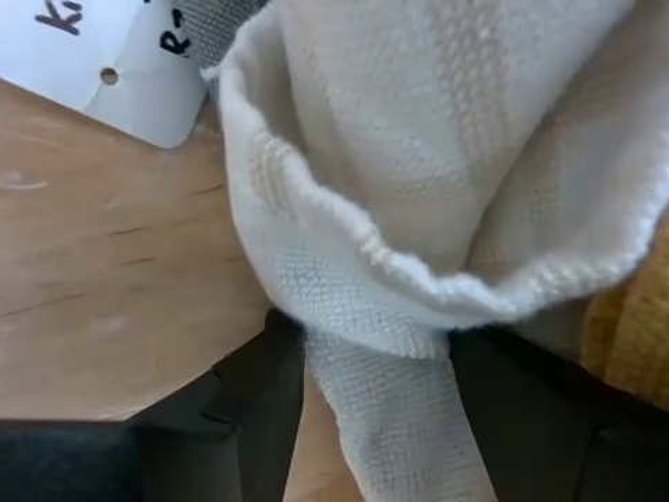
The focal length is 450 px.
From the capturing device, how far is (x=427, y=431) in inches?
4.23

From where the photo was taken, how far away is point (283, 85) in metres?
0.084

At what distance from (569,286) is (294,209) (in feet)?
0.156

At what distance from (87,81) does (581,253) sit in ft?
0.278

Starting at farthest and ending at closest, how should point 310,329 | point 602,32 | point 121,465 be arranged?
point 310,329
point 602,32
point 121,465

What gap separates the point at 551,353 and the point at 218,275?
0.212 feet

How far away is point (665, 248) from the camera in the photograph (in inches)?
2.48

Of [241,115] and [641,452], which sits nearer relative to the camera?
[641,452]

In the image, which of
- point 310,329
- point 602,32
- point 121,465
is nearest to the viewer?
point 121,465

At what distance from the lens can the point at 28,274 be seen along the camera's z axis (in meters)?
0.075

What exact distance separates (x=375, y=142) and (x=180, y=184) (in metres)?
0.037

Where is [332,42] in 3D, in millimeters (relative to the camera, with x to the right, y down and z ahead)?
(0, -34, 74)

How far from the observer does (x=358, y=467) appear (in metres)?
0.110

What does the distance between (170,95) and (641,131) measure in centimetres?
7.6

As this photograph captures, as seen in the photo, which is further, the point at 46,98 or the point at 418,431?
the point at 418,431

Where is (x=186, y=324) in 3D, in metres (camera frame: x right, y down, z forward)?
(-0.030, 0.015, 0.090)

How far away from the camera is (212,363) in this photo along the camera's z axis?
0.095 meters

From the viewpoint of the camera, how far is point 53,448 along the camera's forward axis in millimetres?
35

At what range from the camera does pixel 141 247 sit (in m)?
0.083

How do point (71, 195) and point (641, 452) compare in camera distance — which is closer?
point (641, 452)

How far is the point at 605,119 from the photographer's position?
0.071 meters

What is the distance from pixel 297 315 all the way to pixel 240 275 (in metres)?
0.015

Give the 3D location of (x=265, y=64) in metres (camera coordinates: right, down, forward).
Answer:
(-0.013, -0.034, 0.082)
